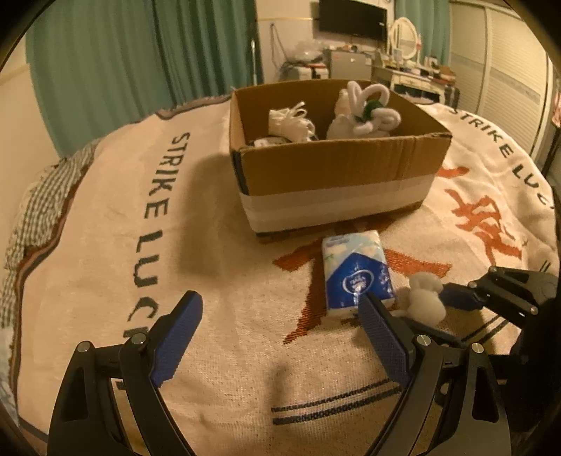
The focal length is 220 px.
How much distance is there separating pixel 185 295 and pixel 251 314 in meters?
0.090

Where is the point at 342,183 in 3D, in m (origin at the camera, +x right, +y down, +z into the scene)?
(0.051, -0.043, 0.167)

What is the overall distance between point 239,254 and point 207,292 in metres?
0.051

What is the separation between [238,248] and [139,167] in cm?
26.0

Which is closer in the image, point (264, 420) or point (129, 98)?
point (264, 420)

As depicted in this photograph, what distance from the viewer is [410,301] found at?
136 mm

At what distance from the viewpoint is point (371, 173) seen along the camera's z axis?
16.2cm

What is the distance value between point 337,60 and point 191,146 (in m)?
1.696

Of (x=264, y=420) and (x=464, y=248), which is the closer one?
(x=264, y=420)

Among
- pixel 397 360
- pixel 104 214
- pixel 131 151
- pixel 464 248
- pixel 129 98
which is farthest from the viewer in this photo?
pixel 129 98

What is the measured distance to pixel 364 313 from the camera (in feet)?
0.343

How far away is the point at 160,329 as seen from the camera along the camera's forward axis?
0.249 feet

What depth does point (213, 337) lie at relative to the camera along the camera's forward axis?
0.167 metres

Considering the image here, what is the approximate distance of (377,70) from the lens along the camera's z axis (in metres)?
1.483

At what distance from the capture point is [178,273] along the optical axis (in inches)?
8.31

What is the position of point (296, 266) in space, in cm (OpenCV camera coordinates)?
(1.7, 2.9, 20.5)

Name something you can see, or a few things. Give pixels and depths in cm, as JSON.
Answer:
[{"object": "tissue pack", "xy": [356, 272], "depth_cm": 15.9}, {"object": "blanket", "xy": [217, 267], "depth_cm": 21.4}, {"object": "cardboard box", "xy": [337, 175], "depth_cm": 16.0}]

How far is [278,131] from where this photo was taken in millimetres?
230
